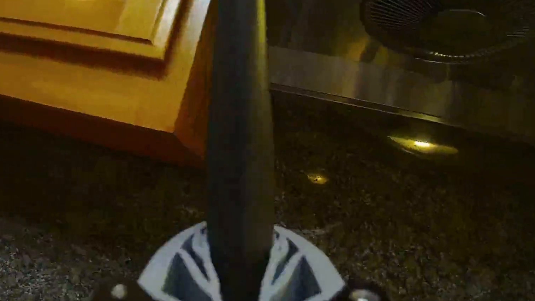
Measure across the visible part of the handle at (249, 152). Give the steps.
Physical span ≈ 2.0 cm
Edge pixels: (206, 153), (273, 152)
Apparent span = sqrt((273 - 206)^2 + (153 - 152)^2) = 67 px
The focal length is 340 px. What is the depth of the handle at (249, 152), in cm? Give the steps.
Distance from the camera = focal length * physical span / apparent span = 340 * 2.0 / 67 = 10.1 cm
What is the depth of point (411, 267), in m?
0.511
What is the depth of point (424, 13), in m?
0.365
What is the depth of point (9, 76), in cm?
32.5
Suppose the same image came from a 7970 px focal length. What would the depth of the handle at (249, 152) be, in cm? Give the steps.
Distance from the camera = focal length * physical span / apparent span = 7970 * 2.0 / 67 = 237.9 cm
